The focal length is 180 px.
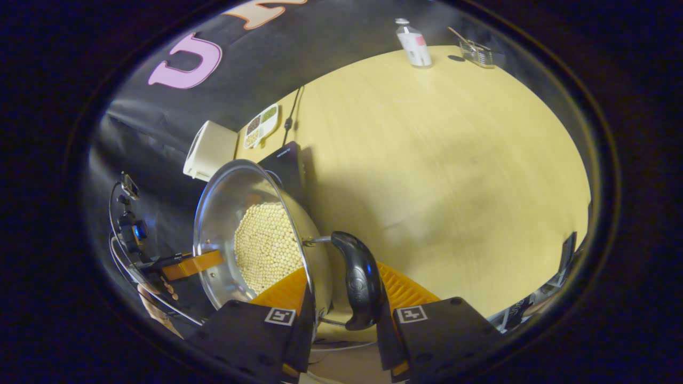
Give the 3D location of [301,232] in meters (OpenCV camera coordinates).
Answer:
(-0.030, 0.031, 0.123)

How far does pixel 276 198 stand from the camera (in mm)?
214

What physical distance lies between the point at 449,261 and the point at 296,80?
27.07 inches

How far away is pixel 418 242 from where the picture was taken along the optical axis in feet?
0.735

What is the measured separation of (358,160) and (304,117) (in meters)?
0.235

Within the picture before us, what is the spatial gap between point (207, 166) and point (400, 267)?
1.960 ft

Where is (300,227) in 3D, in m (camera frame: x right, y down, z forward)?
(-0.032, 0.027, 0.128)

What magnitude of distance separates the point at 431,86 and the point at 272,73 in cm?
48.1

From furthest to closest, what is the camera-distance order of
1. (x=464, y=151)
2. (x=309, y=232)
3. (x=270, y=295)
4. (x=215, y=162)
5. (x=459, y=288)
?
(x=215, y=162) > (x=464, y=151) > (x=459, y=288) > (x=309, y=232) > (x=270, y=295)

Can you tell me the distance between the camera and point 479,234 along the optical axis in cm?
18.5

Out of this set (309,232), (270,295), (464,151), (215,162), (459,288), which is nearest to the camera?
(270,295)

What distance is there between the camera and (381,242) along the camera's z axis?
0.249 meters

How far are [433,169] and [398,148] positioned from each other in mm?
75

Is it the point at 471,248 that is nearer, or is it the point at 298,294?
the point at 298,294

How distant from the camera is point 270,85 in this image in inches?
17.10

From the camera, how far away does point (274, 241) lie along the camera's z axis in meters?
0.217

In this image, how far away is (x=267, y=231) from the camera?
0.223 metres

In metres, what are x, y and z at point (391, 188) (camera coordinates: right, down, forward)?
(0.078, -0.014, 0.262)

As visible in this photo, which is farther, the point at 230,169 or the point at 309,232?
the point at 230,169

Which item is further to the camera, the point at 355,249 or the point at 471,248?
the point at 471,248

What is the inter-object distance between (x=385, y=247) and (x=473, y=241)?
0.138 meters

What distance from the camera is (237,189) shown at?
21.8cm

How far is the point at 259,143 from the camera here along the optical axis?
44.1 centimetres
